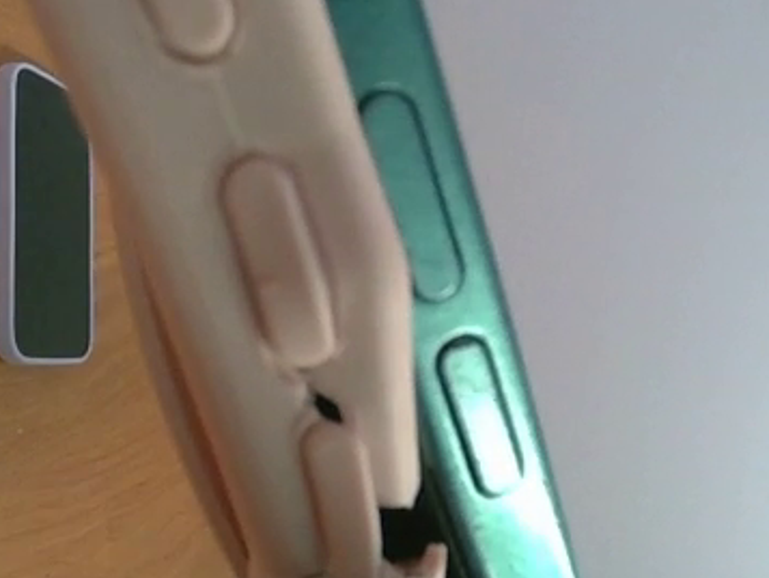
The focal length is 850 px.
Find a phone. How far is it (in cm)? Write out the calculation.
Location: (44, 173)
Opposite edges: (43, 70), (43, 365)
Span in pixels = 365 - 70 = 295 px
Real span ≈ 15.3 cm
Depth = focal length · real span / span in pixels = 850 · 15.3 / 295 = 44.1 cm
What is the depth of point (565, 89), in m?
0.642
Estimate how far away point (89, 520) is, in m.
0.495
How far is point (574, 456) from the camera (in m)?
0.694
